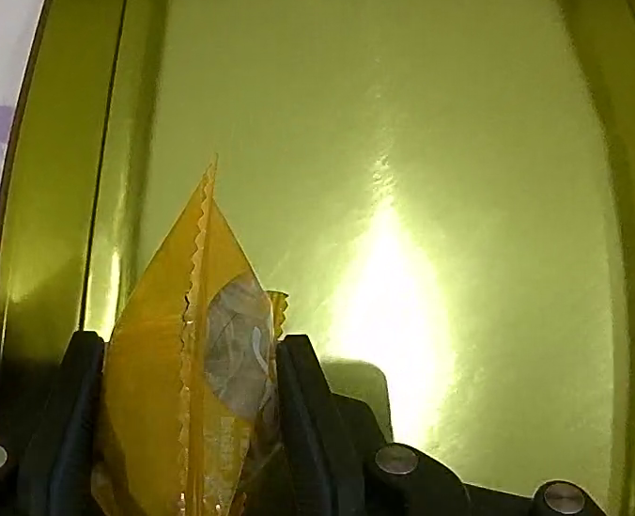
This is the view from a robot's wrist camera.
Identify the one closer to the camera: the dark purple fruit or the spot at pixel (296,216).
This photo doesn't show any dark purple fruit.

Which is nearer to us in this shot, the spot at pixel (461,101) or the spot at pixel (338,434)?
The spot at pixel (338,434).

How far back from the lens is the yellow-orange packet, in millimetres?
90 mm.

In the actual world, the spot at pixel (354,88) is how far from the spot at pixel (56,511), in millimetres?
130 mm.

